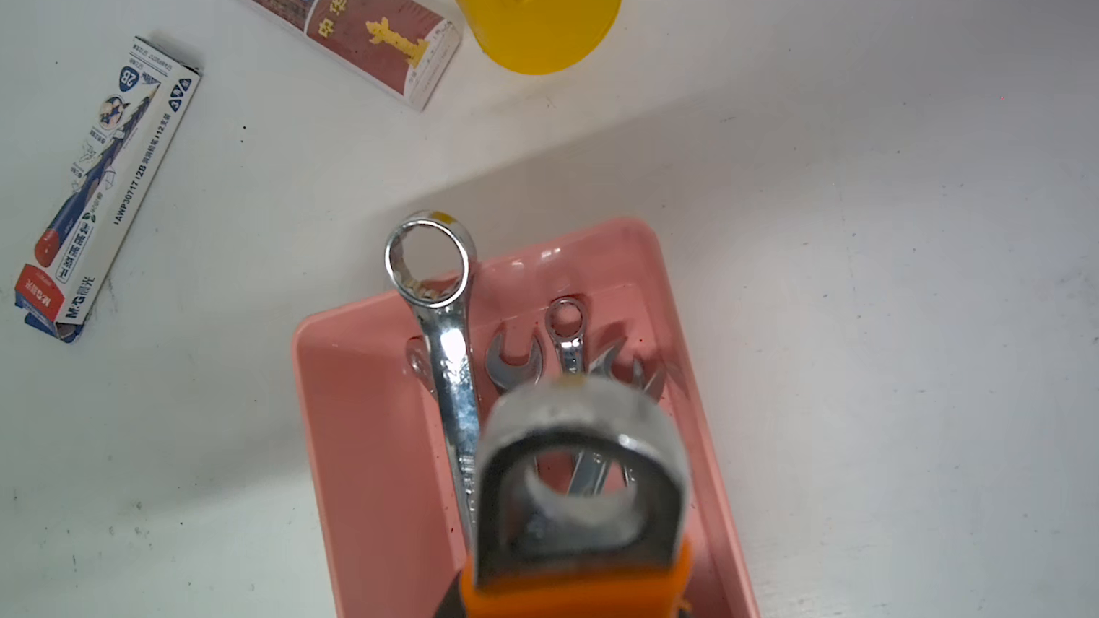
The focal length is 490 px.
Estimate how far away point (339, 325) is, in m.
0.215
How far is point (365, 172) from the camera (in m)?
0.297
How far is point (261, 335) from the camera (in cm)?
30.3
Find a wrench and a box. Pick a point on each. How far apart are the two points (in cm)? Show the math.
Wrench: pixel (437, 302), depth ≈ 19.7 cm
Box: pixel (153, 82), depth ≈ 32.8 cm
Difference across the image ≈ 26.4 cm
Depth difference = 32.8 - 19.7 = 13.1 cm
Total distance = √(difference across the image² + depth difference²) = √(26.4² + 13.1²) = 29.5 cm
